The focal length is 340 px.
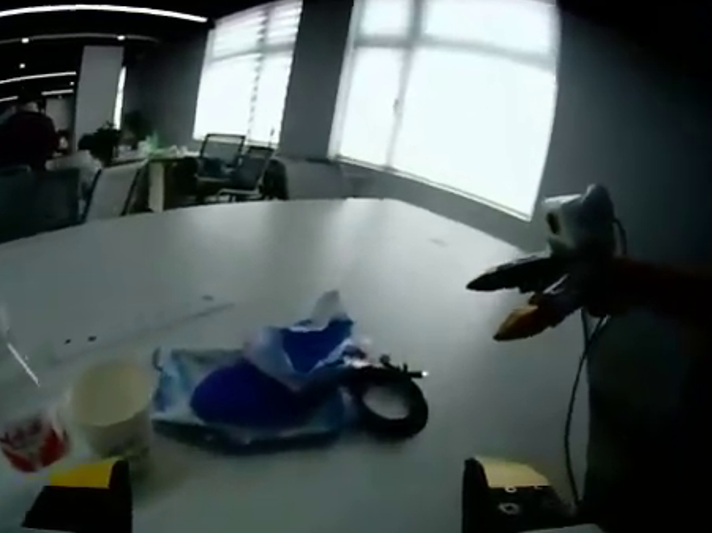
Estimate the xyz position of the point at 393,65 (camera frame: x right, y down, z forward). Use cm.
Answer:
(36.8, -169.3, 243.8)

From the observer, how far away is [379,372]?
0.40 metres

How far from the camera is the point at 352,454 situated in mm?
282

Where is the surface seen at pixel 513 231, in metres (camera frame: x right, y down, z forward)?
(1.073, -0.262, 2.087)

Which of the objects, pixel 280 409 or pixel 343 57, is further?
pixel 343 57

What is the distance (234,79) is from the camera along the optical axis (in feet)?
11.64

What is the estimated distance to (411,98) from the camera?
242.6cm

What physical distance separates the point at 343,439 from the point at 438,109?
8.260 feet

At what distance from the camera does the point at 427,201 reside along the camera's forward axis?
97.09 inches

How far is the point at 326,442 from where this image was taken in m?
0.29

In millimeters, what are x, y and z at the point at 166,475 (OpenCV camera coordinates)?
(-158, 176, 210)

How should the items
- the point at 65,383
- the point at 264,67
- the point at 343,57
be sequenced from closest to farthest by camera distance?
the point at 65,383 < the point at 343,57 < the point at 264,67

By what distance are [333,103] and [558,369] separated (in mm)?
2886

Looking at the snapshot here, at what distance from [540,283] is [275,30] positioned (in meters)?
3.95

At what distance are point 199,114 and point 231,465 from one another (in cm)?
489.1

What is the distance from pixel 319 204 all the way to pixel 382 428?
997mm

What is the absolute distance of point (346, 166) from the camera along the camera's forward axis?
9.386 feet

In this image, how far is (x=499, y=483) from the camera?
7.6 centimetres

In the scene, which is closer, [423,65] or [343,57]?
[423,65]

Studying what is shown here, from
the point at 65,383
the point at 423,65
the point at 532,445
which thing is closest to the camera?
the point at 65,383

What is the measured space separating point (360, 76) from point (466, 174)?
4.296 ft

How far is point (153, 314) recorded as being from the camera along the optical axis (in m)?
0.42

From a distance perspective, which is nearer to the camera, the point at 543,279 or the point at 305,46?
the point at 543,279
